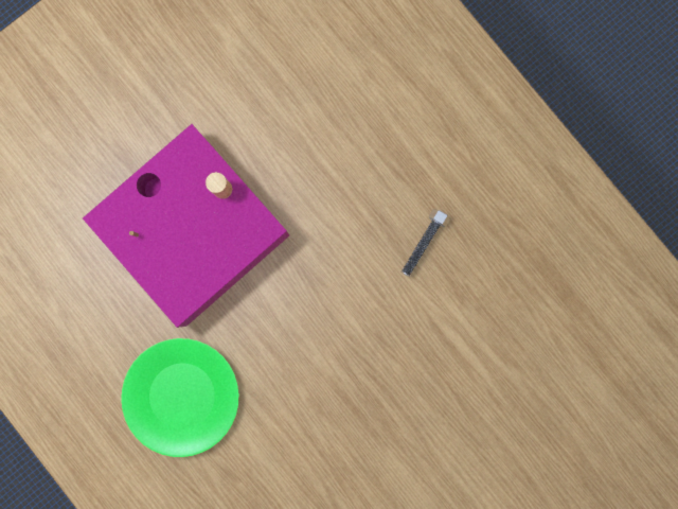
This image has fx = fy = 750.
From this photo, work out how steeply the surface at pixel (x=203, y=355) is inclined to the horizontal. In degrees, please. 22 deg.
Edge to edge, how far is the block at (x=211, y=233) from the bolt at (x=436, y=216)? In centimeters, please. 16.7 centimeters.
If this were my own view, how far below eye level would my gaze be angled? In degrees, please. 86 deg.
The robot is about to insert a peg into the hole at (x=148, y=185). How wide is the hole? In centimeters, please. 3.4 centimeters.
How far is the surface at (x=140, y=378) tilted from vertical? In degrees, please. 68 deg.
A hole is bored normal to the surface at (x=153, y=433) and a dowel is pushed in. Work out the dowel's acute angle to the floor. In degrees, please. 68 deg.
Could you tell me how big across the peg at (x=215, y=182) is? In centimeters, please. 2.6 centimeters.
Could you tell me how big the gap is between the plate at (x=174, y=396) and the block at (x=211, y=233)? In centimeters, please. 1.7 centimeters.
